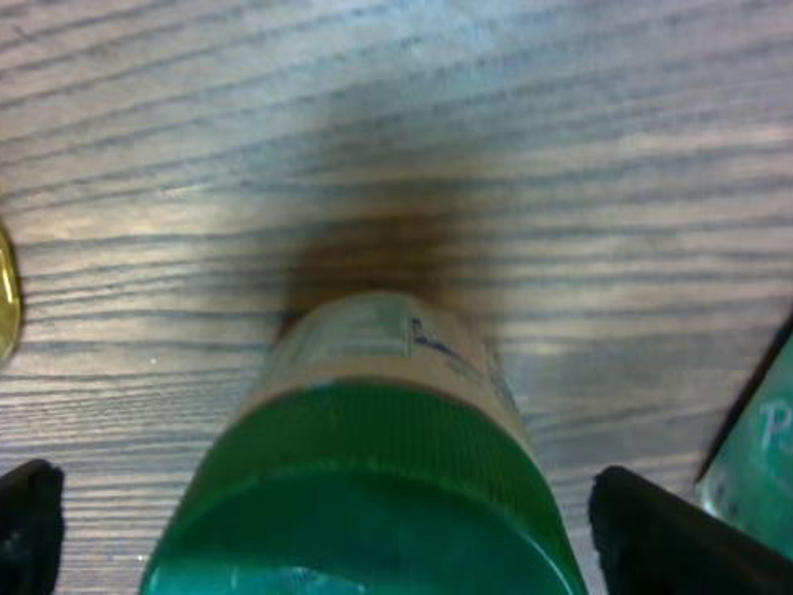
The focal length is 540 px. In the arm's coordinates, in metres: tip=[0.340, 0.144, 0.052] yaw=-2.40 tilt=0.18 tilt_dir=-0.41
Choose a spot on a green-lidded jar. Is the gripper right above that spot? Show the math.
Green-lidded jar: pixel (369, 490)
Where the gripper would land: (357, 363)
Gap right in the picture ≈ 0.005 m
Gap up in the picture ≈ 0.017 m (measured in the arm's xy plane; from this camera angle, the point appears below the landing spot)
Picture right, in the arm's axes = (cos(yaw), sin(yaw)) = (cos(-2.40), sin(-2.40)) = (-0.737, -0.675)
Picture up, in the arm's axes = (-sin(yaw), cos(yaw)) = (0.675, -0.737)
Move = gap right * picture right + gap up * picture up = 0.005 * (-0.737, -0.675) + 0.017 * (0.675, -0.737) = (0.008, -0.016) m
New position = tip + move = (0.340, 0.144) + (0.008, -0.016) = (0.348, 0.128) m
Length of the move = sqrt(0.008^2 + (-0.016)^2) = 0.018 m
Lined up (within 0.02 m)? 0.018 < 0.02, so yes
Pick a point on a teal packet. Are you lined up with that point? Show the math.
Teal packet: pixel (787, 480)
Where the gripper would land: (357, 363)
Gap right in the picture ≈ 0.100 m
Gap up in the picture ≈ -0.013 m
Picture right, in the arm's axes = (cos(yaw), sin(yaw)) = (cos(-2.40), sin(-2.40)) = (-0.737, -0.675)
Picture up, in the arm's axes = (-sin(yaw), cos(yaw)) = (0.675, -0.737)
Move = gap right * picture right + gap up * picture up = 0.100 * (-0.737, -0.675) + (-0.013) * (0.675, -0.737) = (-0.082, -0.058) m
New position = tip + move = (0.340, 0.144) + (-0.082, -0.058) = (0.258, 0.086) m
Length of the move = sqrt((-0.082)^2 + (-0.058)^2) = 0.100 m
Lined up (within 0.02 m)? 0.100 >= 0.02, so no
